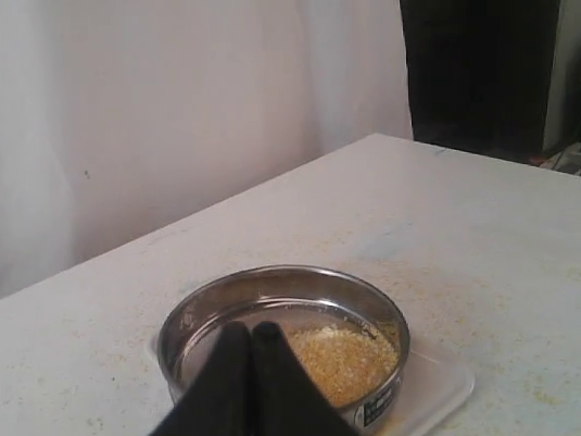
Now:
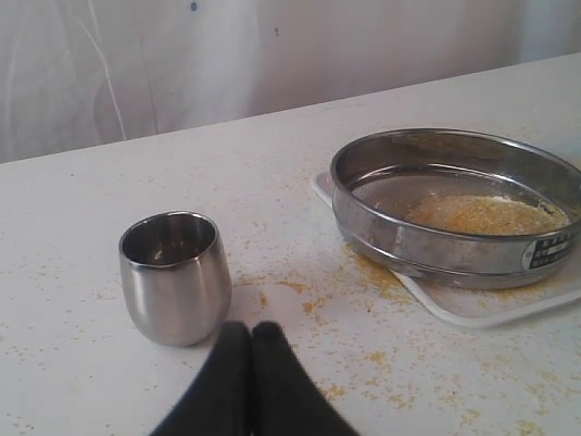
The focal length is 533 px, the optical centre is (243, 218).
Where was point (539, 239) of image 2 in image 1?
[365, 403]
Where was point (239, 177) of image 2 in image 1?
[67, 356]
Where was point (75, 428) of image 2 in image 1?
out of view
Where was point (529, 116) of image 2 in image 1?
[339, 216]
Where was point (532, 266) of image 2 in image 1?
[366, 424]
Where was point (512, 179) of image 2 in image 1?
[334, 304]
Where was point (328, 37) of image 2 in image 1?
[141, 168]
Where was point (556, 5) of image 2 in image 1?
[340, 101]
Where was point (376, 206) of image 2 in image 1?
hidden
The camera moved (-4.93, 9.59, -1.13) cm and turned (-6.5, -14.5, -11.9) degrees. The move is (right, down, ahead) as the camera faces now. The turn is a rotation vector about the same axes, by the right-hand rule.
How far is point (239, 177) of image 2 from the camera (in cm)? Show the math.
In image 1: (67, 356)
Lens distortion: small
With the camera's turn undone = (67, 356) rotated by (6.5, 14.5, 11.9) degrees = (192, 265)
Shift in y = 265 − 177 = 88 px
Pixels from centre = 265 − 218 = 47 px
Depth = (focal length × move down − pixels from centre × move ahead) / shift = (533 × 9.59 − 47 × (-1.13)) / 88 = (5111.47 − (-53.11)) / 88 = 5164.58 / 88 = 58.7 cm
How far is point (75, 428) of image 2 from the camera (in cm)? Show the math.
In image 1: out of view, so can't triangulate
Estimated depth ≈ 31.8 cm
